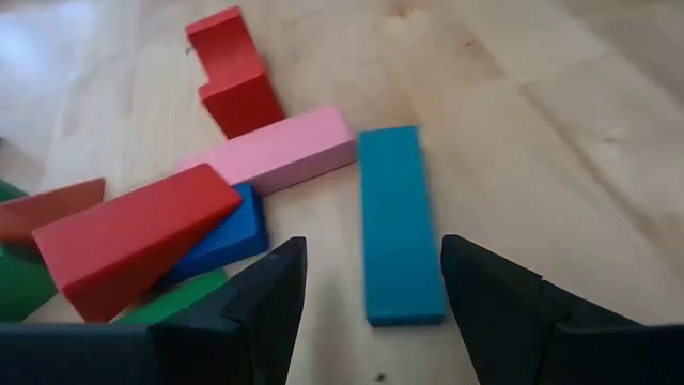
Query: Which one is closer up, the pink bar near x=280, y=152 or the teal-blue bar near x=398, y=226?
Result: teal-blue bar
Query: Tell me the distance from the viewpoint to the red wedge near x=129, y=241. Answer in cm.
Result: 11.0
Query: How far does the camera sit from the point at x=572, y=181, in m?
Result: 0.128
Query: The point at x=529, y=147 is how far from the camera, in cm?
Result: 13.8
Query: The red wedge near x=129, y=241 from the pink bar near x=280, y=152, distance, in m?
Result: 0.062
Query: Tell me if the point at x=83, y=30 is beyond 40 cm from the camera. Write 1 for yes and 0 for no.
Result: 0
